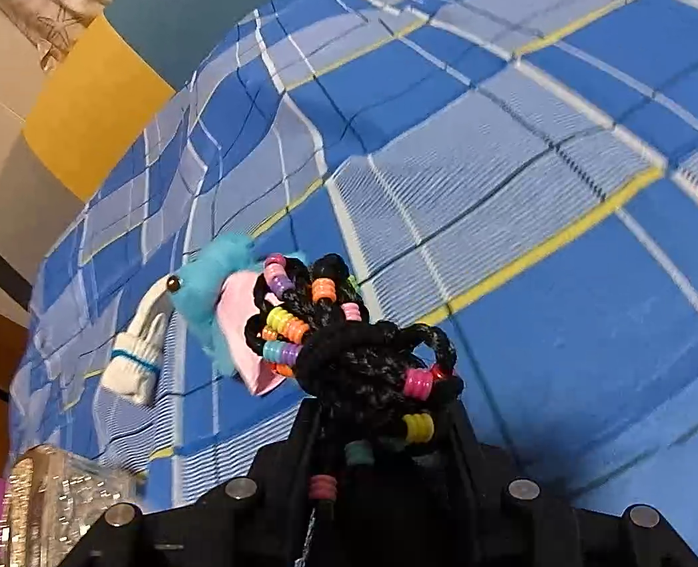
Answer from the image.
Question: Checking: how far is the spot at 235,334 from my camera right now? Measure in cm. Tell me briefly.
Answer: Roughly 23.4 cm.

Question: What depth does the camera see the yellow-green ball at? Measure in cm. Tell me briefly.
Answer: There isn't a yellow-green ball in this view.

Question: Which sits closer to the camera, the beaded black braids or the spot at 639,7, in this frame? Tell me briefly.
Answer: Closer: the beaded black braids

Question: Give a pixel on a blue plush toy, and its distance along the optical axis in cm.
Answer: 209,295, 24.2 cm

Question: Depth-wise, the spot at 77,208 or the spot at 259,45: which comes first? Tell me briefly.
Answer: The spot at 259,45 sits closer.

